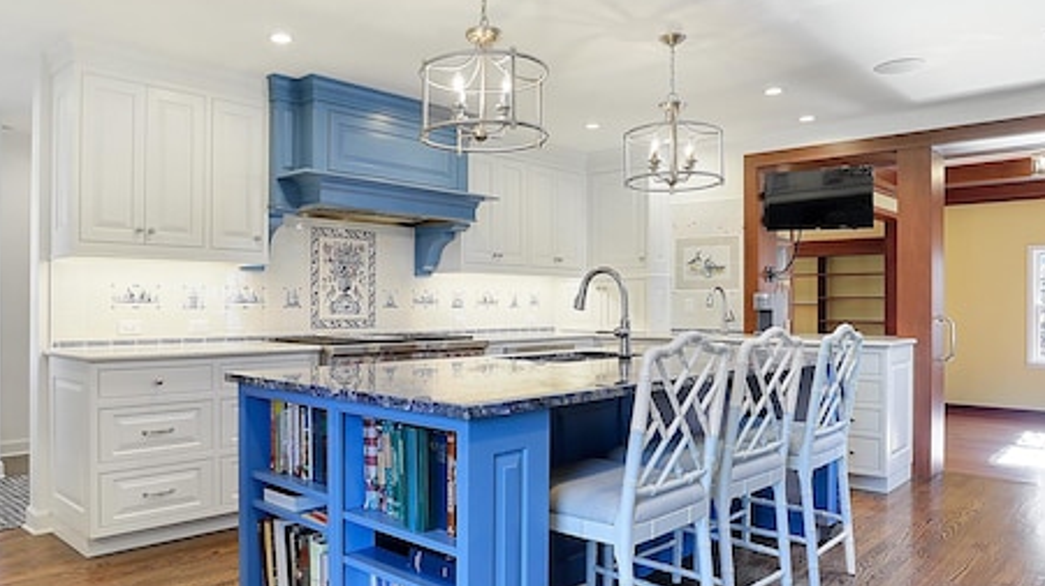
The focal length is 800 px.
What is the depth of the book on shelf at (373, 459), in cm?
219.3
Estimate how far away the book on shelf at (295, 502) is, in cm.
246.3
